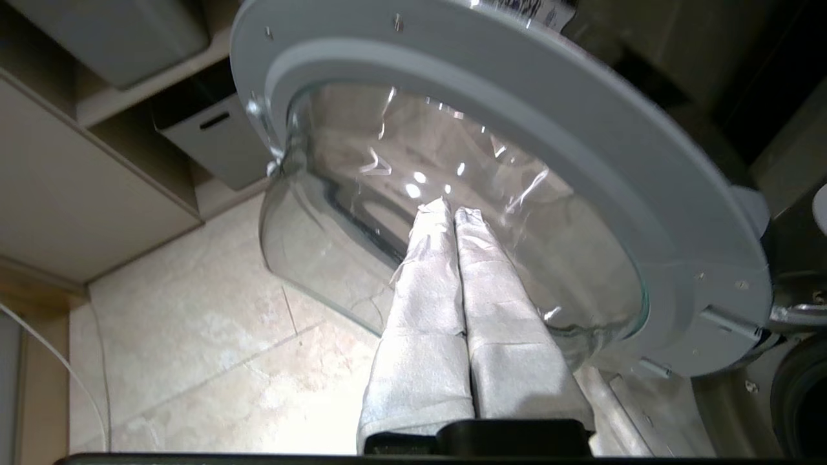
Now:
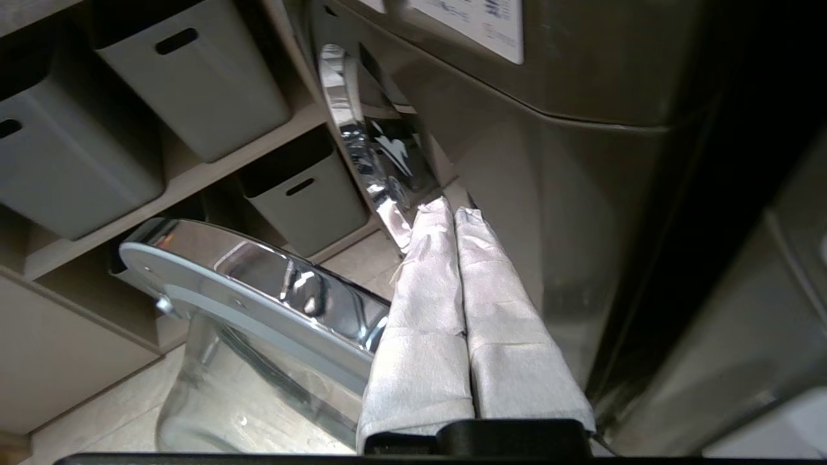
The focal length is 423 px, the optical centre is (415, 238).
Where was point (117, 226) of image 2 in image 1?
[165, 77]
